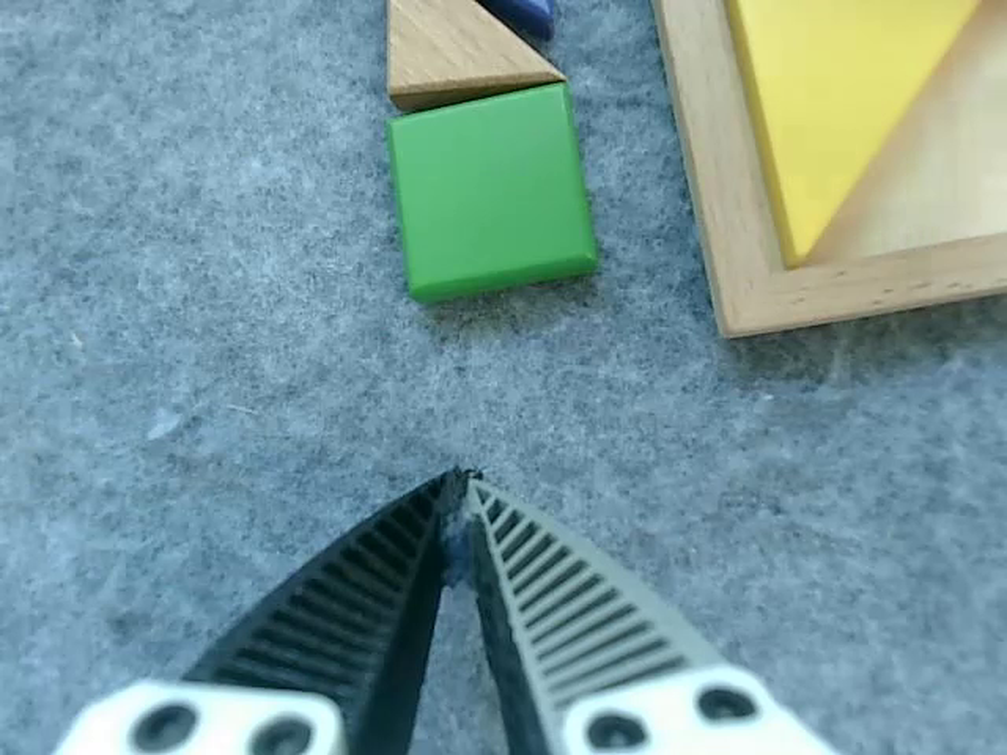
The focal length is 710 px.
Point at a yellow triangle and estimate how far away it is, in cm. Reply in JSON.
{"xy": [834, 69], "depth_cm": 12.1}
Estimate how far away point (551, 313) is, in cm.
13.5
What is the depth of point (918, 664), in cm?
12.0
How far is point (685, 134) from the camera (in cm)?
12.7
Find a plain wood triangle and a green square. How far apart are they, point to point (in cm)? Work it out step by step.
Plain wood triangle: pixel (452, 54), depth ≈ 13.2 cm
Green square: pixel (494, 213), depth ≈ 12.8 cm
Difference across the image ≈ 3.1 cm
Depth difference = 13.2 - 12.8 = 0.4 cm
Distance = √(difference across the image² + depth difference²) = √(3.1² + 0.4²) = 3.1 cm
